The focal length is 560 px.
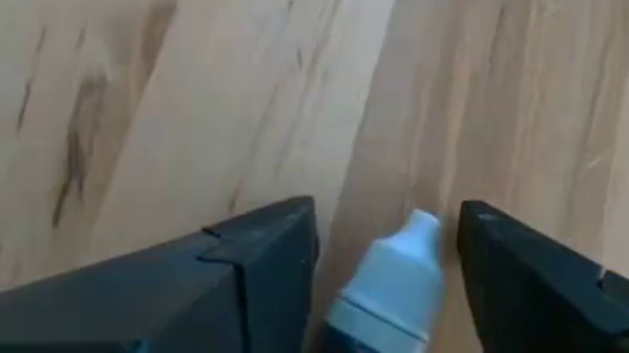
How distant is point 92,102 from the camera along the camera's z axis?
9.5 centimetres

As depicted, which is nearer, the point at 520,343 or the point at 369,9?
the point at 520,343

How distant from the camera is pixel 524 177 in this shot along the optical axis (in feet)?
0.32

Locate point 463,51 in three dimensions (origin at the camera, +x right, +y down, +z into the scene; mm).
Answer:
(27, -23, 99)

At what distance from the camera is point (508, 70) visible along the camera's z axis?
0.324 ft

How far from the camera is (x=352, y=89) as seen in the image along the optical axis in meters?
0.10

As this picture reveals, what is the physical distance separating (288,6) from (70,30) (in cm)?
3.8

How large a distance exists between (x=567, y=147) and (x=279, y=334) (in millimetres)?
61

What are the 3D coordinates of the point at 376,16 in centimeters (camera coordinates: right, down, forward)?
(1.1, -2.9, 9.8)

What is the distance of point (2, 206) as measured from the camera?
0.09 meters

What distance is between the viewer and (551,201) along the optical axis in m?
0.10

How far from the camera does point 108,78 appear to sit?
0.313 feet

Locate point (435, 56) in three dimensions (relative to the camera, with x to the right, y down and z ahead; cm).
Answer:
(2.2, -2.2, 9.8)

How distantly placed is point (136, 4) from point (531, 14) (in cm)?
7.1

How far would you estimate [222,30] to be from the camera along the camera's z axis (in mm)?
97

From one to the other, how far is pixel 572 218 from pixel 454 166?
2.4 cm

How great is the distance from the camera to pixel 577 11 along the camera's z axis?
100 millimetres

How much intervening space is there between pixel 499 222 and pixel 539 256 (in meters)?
0.01
